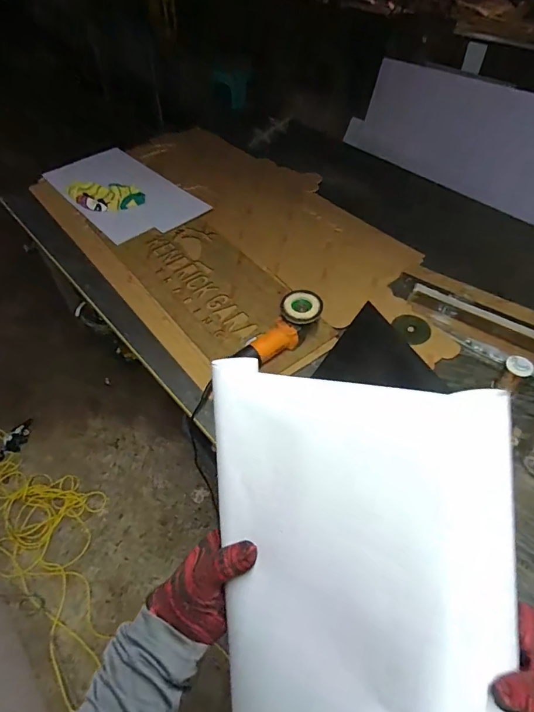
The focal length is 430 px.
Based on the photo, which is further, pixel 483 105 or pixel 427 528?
pixel 483 105

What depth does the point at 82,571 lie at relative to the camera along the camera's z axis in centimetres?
146.7

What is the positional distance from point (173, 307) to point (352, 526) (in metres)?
0.95

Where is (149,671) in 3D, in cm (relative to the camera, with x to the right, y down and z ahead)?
(-10.6, 28.3, 38.7)

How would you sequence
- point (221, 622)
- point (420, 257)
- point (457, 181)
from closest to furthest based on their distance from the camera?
point (221, 622) < point (420, 257) < point (457, 181)

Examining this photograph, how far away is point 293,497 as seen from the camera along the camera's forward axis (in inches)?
14.18

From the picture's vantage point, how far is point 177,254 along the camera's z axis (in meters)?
1.31

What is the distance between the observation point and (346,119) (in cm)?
254.8

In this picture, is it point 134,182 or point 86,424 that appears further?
point 86,424

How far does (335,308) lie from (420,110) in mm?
1633

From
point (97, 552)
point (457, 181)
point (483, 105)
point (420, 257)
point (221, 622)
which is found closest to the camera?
point (221, 622)

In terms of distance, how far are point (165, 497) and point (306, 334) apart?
0.92 m

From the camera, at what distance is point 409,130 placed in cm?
225.3

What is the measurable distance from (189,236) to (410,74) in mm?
1595

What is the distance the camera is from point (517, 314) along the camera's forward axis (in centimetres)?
109.6

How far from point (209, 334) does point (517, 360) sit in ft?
2.34

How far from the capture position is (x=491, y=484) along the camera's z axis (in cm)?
29.6

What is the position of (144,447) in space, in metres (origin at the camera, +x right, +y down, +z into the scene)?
(-0.500, 0.375, 1.768)

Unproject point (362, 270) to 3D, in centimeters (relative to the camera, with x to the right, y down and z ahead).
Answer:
(27.1, -24.4, 123.0)

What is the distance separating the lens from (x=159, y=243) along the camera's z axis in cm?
135.2

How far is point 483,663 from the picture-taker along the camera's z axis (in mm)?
308

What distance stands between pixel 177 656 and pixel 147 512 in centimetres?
128.5

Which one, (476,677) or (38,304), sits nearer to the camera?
(476,677)
